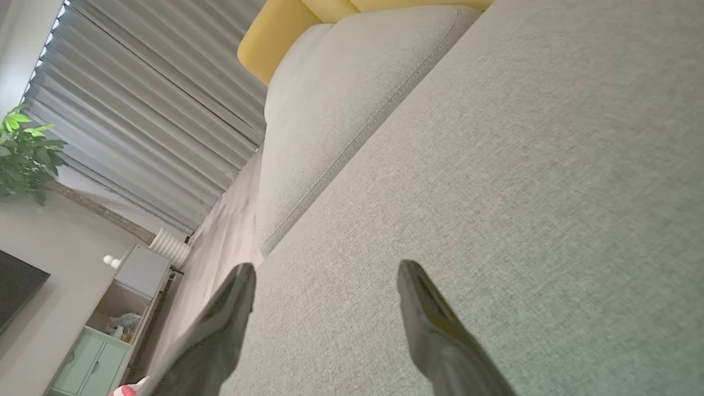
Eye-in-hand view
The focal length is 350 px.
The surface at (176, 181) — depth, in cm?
372.9 centimeters
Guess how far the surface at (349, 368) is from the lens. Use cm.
19.9 centimeters
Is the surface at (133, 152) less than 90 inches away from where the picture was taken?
no
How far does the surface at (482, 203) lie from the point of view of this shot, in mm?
206 millimeters
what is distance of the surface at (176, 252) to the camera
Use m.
3.229 meters
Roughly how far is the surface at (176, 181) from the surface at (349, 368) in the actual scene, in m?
4.022 meters
